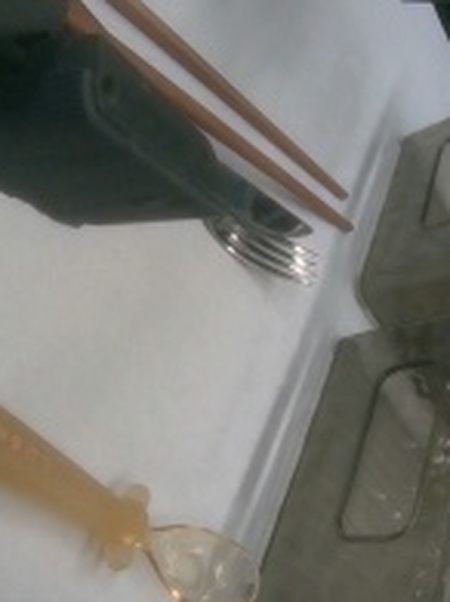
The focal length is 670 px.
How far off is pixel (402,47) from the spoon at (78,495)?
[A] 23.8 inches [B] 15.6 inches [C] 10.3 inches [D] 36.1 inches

B

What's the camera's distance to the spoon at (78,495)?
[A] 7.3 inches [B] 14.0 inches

A

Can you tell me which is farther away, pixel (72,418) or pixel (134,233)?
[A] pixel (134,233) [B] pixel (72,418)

A

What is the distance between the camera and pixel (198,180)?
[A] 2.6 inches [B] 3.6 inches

B

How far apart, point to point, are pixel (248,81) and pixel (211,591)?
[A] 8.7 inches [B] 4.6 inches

A

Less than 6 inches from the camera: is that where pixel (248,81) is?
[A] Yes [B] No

B

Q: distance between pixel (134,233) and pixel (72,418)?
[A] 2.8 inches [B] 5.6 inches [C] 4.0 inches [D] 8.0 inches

A

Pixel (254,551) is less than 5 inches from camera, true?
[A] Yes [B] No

B

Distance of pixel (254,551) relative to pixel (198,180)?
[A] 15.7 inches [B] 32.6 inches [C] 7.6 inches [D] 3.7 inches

C

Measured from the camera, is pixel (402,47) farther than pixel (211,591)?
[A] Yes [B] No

A

